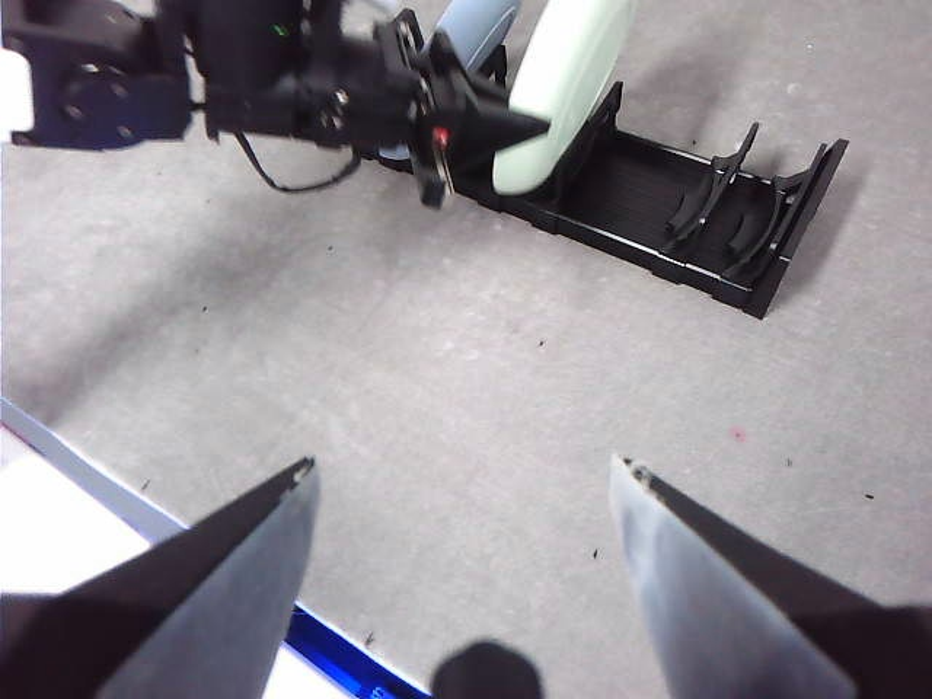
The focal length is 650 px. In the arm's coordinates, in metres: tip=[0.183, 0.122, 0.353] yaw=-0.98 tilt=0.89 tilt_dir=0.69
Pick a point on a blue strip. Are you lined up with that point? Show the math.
Blue strip: pixel (335, 654)
Spot straight below the gripper: (532, 644)
Offset right in the image ≈ -0.135 m
Offset up in the image ≈ -0.005 m
Image right, in the arm's axes = (cos(yaw), sin(yaw)) = (cos(-0.98), sin(-0.98)) = (0.557, -0.830)
Image up, in the arm's axes = (-sin(yaw), cos(yaw)) = (0.830, 0.557)
Move = offset right * image right + offset up * image up = -0.135 * (0.557, -0.830) + (-0.005) * (0.830, 0.557) = (-0.079, 0.109) m
Goal = tip + move = (0.183, 0.122) + (-0.079, 0.109) = (0.104, 0.231) m
Length of the move = sqrt((-0.079)^2 + 0.109^2) = 0.135 m
Lined up (within 0.02 m)? 0.135 >= 0.02, so no
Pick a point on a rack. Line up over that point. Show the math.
Rack: pixel (699, 220)
Spot straight below the gripper: (532, 644)
Offset right in the image ≈ 0.140 m
Offset up in the image ≈ 0.294 m
Image right, in the arm's axes = (cos(yaw), sin(yaw)) = (cos(-0.98), sin(-0.98)) = (0.557, -0.830)
Image up, in the arm's axes = (-sin(yaw), cos(yaw)) = (0.830, 0.557)
Move = offset right * image right + offset up * image up = 0.140 * (0.557, -0.830) + 0.294 * (0.830, 0.557) = (0.322, 0.048) m
Goal = tip + move = (0.183, 0.122) + (0.322, 0.048) = (0.505, 0.170) m
Length of the move = sqrt(0.322^2 + 0.048^2) = 0.326 m
Already lined up (within 0.02 m)? 0.326 >= 0.02, so no
